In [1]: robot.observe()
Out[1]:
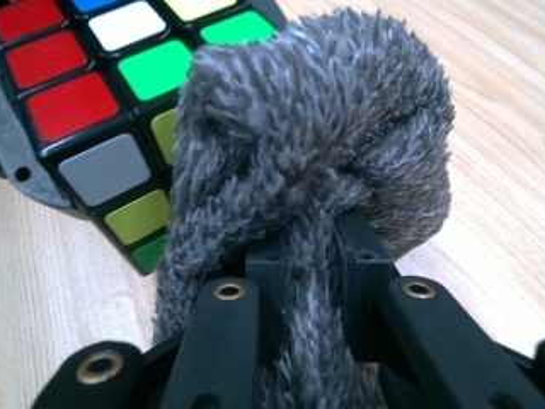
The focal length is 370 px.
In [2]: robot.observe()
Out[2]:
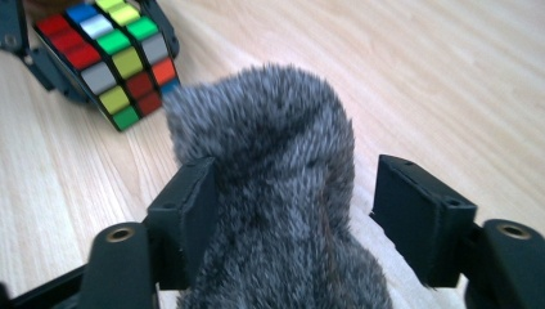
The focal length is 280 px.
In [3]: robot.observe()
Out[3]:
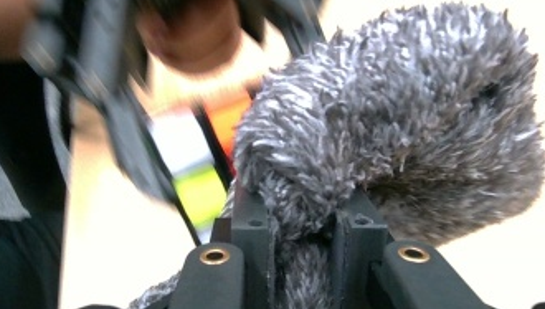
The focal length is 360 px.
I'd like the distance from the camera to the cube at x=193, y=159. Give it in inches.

around 4.4 inches

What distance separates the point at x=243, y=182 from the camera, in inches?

around 3.3 inches

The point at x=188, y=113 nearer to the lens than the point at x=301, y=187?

no

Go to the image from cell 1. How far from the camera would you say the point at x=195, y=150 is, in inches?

around 2.9 inches

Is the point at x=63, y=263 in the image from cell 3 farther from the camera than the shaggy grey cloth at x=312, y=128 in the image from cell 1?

yes

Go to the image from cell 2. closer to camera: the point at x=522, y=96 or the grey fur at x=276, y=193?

the grey fur at x=276, y=193

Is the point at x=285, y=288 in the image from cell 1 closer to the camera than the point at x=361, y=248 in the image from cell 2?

yes

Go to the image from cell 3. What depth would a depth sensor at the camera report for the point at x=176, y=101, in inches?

around 12.9 inches

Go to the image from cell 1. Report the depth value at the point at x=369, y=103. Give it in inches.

around 3.2 inches

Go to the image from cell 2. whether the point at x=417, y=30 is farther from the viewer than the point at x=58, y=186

yes

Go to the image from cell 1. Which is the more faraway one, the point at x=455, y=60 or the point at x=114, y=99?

the point at x=455, y=60

